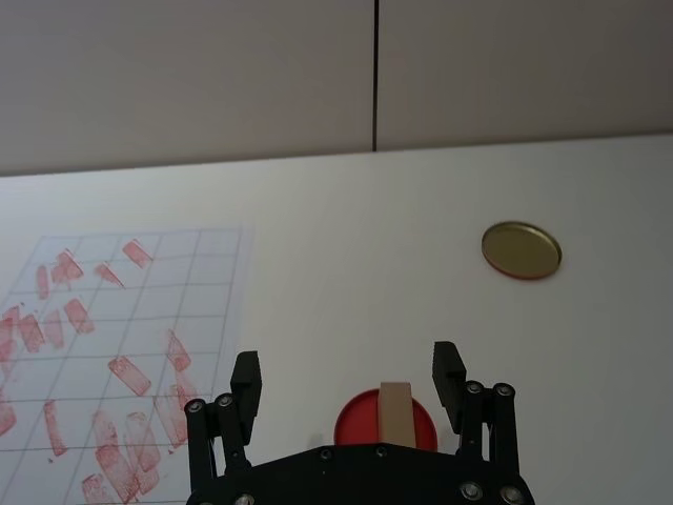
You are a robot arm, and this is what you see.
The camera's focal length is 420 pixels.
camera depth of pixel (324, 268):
36.3 centimeters
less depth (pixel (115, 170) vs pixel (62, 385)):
pixel (62, 385)
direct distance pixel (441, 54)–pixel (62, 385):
42.8 centimeters
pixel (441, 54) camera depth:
39.7 centimeters
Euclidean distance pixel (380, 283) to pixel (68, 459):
25.2 centimeters
